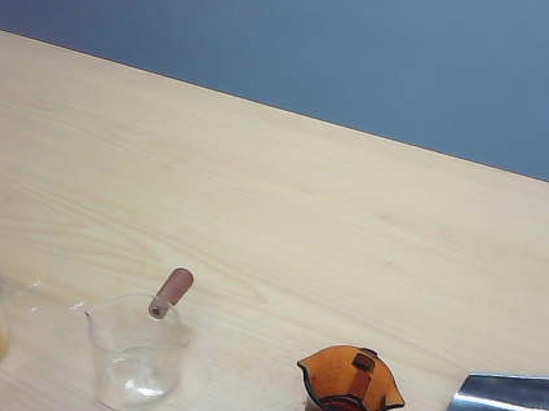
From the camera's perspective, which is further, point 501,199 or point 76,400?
point 501,199

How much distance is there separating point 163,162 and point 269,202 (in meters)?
0.144

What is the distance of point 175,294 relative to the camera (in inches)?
17.98

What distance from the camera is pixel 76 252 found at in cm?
55.6

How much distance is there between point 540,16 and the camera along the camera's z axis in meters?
1.398

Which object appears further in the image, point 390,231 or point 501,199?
point 501,199

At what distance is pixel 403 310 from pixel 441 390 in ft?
0.293

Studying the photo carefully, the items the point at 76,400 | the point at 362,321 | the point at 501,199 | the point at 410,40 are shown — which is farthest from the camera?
the point at 410,40

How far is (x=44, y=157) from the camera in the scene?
2.286 ft

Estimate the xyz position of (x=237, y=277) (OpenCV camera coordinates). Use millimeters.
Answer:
(-35, 66, 544)

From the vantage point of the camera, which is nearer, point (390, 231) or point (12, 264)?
point (12, 264)

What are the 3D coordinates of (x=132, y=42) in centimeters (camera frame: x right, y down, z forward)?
(-47.3, -54.5, 201.7)

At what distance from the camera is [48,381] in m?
0.432

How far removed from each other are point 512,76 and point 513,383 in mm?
1226

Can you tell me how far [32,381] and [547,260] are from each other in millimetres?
497

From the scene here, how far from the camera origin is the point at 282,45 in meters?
1.763

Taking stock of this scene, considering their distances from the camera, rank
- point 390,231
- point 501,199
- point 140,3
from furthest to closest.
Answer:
point 140,3 > point 501,199 > point 390,231

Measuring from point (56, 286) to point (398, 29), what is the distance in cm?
128.3

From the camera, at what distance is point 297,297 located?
20.69 inches

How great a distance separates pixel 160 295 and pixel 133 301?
6.6 cm

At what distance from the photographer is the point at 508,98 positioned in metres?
1.508

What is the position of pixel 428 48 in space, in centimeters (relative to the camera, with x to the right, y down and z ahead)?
(40.7, -41.5, 154.9)

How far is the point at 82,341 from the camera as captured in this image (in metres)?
0.467
